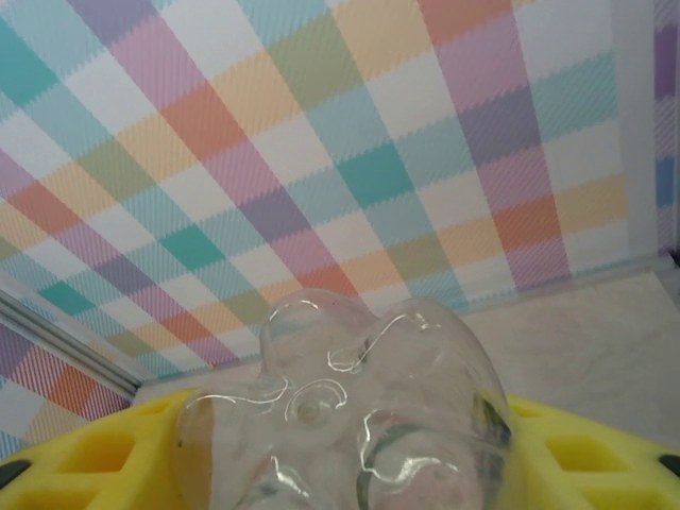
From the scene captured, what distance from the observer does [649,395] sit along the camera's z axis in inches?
20.35

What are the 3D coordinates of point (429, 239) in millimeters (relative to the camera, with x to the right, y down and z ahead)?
(152, -27, 671)

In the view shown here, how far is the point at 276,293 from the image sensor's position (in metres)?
0.79

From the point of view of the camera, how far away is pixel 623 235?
632mm

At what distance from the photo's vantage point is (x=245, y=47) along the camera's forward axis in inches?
19.26

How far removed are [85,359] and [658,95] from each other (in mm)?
1172

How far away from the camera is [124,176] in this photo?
63.4 cm

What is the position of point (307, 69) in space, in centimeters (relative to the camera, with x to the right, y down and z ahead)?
(-3.3, -22.5, 50.1)

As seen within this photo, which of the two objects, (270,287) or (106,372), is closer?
(270,287)

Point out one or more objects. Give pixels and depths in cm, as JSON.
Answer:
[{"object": "checked wall", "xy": [320, 128], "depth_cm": 55.3}]

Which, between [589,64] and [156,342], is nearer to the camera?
[589,64]

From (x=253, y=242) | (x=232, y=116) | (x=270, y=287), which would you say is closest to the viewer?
(x=232, y=116)

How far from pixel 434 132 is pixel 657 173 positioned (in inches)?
12.23

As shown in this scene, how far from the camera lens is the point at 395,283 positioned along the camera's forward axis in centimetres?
74.6

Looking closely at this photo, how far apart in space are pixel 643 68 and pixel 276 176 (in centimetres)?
46.8

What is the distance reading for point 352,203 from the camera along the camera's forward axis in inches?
24.97

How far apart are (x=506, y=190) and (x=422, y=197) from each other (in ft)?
0.39

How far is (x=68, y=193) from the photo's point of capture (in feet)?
2.19
